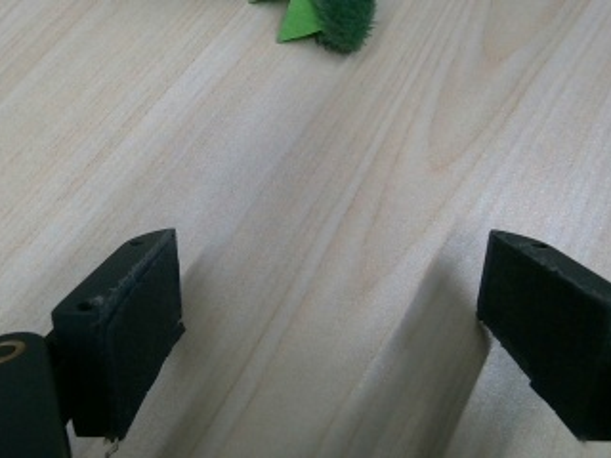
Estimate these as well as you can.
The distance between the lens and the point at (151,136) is 119 millimeters.
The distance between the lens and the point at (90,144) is 117 millimeters.
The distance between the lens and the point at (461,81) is 129 millimeters.
